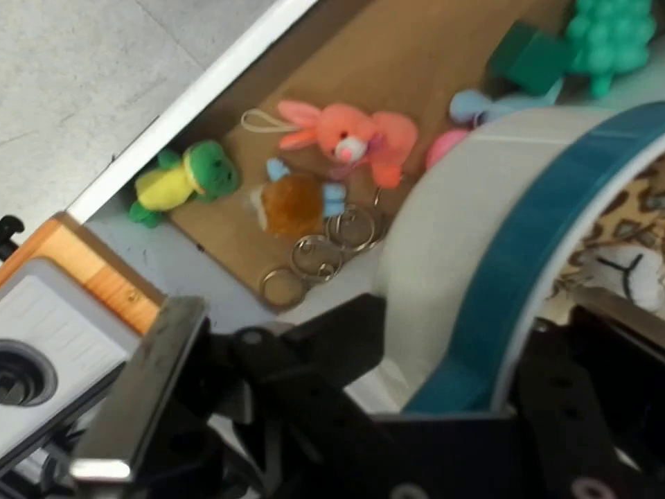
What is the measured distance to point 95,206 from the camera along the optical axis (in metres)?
0.27

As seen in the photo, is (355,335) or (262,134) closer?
(355,335)

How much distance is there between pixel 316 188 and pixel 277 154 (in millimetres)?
33

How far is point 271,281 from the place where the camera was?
0.36 m

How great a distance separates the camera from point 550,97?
0.30 m

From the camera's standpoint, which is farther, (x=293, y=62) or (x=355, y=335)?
(x=293, y=62)

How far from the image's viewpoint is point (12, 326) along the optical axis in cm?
26.8

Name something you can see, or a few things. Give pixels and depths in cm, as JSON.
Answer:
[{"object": "spotted toy", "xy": [646, 222], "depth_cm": 18.1}]

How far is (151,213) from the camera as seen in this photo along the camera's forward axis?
0.31 m

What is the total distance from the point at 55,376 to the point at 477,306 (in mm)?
254

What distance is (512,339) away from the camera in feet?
0.38

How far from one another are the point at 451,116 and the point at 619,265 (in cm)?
16.6

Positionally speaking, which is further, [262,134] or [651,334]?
[262,134]

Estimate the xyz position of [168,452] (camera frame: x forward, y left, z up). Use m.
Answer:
(0.089, 0.029, -0.036)

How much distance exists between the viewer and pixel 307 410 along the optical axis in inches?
3.49

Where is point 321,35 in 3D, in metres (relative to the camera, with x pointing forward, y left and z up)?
(0.297, 0.007, 0.125)

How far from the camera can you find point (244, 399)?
11.5cm

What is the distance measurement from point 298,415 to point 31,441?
30.0cm
